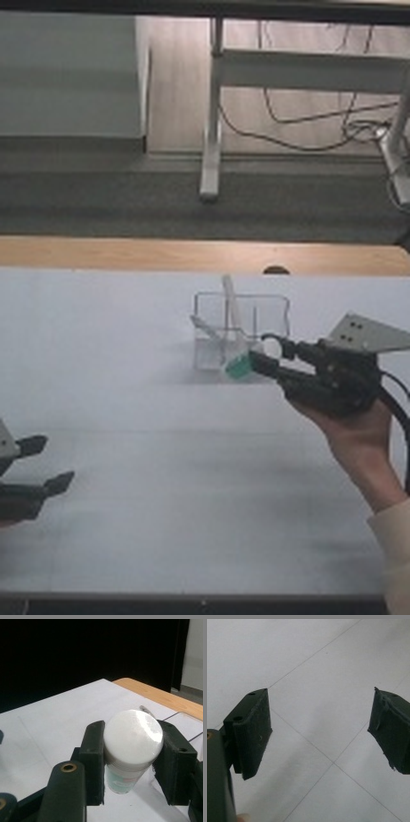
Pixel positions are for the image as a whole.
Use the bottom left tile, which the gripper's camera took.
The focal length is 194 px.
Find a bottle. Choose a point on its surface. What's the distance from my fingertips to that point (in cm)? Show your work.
Where the fingertips would meet: pixel (127, 736), depth: about 11.2 cm
Bottle: pixel (131, 736), depth: about 8.8 cm
Ahead = object depth - fingertip depth = 8.8 - 11.2 = -2.4 cm
Right of the fingertips: about 0.0 cm
Down from the fingertips: about -0.1 cm
Total distance = sqrt(ahead^2 + right^2 + down^2) = sqrt((-2.4)^2 + 0.0^2 + (-0.1)^2) = 2.4 cm
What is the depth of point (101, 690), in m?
0.58
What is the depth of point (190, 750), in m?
0.07
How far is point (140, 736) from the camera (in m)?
0.09
